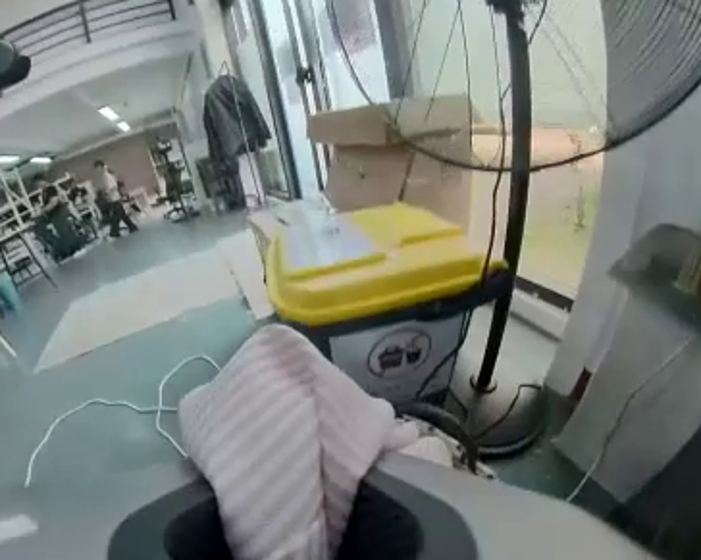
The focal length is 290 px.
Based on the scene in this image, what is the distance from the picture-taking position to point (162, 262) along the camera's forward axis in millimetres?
2319

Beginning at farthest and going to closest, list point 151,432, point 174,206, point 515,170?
point 174,206, point 151,432, point 515,170

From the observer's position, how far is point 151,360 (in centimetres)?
115.0

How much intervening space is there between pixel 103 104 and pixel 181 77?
5.170ft

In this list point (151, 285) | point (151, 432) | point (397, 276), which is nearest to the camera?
point (397, 276)

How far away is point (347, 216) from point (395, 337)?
325 millimetres

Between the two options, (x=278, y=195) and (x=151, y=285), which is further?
(x=278, y=195)

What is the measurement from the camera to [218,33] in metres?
2.673

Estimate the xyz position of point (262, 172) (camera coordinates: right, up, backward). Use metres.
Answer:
(-1.093, 1.403, -3.506)

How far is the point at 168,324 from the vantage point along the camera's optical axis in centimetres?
141.7

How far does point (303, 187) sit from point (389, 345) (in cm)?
260.9

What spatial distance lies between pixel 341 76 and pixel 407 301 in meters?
1.817

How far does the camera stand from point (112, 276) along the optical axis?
224.1cm

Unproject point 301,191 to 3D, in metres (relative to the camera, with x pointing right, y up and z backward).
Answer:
(-0.485, 0.909, -2.873)

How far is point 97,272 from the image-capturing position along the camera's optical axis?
7.984 feet

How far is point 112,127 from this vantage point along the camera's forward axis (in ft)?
12.785

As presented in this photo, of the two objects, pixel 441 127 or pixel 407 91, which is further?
pixel 407 91

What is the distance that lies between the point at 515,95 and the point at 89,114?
6385 millimetres

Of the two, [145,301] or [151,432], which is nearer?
[151,432]

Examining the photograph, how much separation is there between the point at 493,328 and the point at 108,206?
5.379 meters

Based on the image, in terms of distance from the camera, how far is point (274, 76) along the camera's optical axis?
92.21 inches

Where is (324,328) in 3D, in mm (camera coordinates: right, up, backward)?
(-38, -71, -423)

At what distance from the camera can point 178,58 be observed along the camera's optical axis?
3318mm
